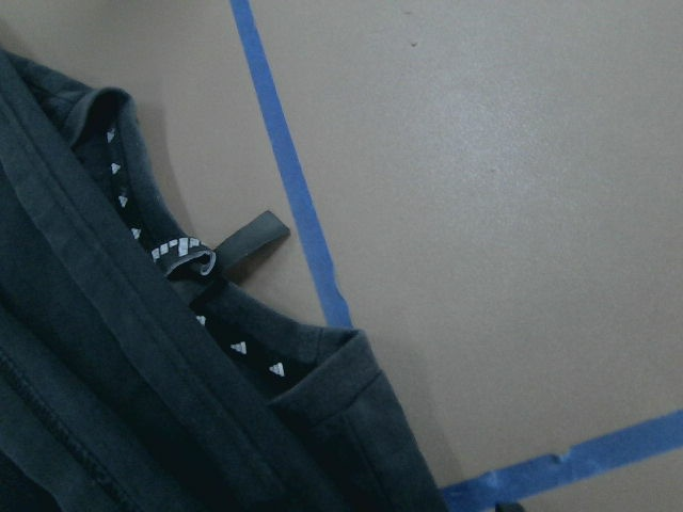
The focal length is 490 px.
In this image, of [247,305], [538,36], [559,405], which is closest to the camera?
[559,405]

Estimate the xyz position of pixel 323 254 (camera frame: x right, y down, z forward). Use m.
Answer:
(-0.008, 0.000, 0.202)

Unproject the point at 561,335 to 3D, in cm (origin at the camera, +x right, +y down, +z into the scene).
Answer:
(7.5, 2.8, 17.0)

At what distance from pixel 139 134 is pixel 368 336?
0.153 m

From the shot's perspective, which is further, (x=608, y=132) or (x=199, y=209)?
(x=199, y=209)

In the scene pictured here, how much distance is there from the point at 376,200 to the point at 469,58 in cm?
8.2

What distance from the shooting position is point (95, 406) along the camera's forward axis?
0.184 meters

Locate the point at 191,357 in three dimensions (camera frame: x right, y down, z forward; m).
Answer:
(-0.056, 0.038, 0.182)

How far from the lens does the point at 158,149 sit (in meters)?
0.245

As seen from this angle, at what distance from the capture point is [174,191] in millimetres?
233

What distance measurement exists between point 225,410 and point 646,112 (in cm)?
19.7

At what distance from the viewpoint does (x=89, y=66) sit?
0.280m

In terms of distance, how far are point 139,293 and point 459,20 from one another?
0.190 metres

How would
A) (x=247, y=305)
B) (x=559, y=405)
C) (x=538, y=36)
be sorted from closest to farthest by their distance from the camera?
(x=559, y=405), (x=247, y=305), (x=538, y=36)

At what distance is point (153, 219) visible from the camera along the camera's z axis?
0.222m

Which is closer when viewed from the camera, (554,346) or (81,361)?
(554,346)

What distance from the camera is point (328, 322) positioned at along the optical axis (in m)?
0.190

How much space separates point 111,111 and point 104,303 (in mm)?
106

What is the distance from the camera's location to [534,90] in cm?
21.1

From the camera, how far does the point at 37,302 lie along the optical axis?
215 mm

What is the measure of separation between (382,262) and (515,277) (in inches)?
1.97

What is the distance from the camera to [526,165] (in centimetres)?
19.8

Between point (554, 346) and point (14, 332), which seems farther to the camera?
point (14, 332)
